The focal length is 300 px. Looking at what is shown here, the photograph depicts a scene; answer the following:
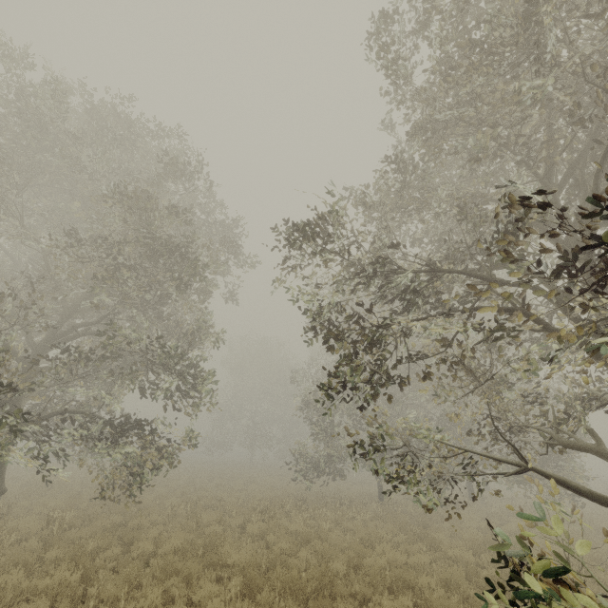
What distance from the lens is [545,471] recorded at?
447 cm

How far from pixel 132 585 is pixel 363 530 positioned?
7.32 m

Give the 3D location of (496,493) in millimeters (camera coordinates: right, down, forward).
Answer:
(3246, 3198, 5129)

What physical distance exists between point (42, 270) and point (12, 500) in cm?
977

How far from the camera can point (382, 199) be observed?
7.13 meters

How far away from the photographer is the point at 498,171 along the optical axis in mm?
7676

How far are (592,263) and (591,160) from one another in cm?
238

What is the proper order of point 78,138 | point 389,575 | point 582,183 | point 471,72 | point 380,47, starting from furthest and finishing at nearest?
point 78,138 → point 389,575 → point 582,183 → point 380,47 → point 471,72

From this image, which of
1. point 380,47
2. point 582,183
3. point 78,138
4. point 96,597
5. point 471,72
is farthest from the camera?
point 78,138

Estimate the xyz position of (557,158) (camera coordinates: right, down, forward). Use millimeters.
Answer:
(4454, -2565, 5348)

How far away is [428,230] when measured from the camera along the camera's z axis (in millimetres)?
9328

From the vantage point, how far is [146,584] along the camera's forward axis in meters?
6.59

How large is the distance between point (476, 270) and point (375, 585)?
24.9ft

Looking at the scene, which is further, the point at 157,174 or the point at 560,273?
the point at 157,174

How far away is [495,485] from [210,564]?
32.1 metres

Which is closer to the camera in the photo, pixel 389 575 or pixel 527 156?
pixel 527 156

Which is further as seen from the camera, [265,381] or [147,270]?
[265,381]

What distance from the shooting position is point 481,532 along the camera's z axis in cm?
1247

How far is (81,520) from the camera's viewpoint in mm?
10320

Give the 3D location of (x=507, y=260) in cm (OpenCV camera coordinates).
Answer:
(197, -42, 293)

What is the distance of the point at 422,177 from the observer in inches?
285

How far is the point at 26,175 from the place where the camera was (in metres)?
12.2

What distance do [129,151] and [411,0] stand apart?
10695 millimetres
